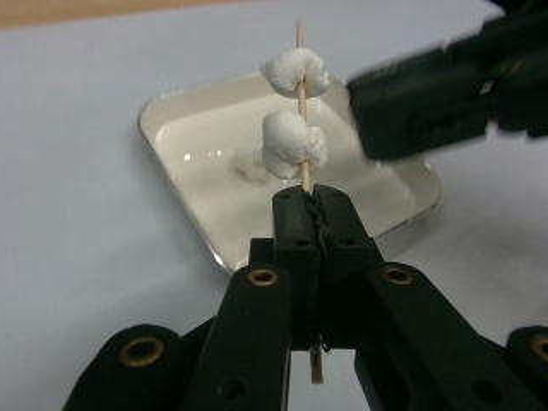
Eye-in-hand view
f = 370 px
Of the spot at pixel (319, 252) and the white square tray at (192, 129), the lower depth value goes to the spot at pixel (319, 252).
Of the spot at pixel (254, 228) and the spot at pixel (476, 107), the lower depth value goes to the spot at pixel (476, 107).
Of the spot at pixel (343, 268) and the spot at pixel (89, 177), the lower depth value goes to the spot at pixel (343, 268).
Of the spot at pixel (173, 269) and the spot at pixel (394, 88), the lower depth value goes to the spot at pixel (394, 88).
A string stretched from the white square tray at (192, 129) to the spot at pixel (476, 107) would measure 0.180 m.
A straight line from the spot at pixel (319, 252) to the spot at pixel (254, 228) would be 0.130 m long.
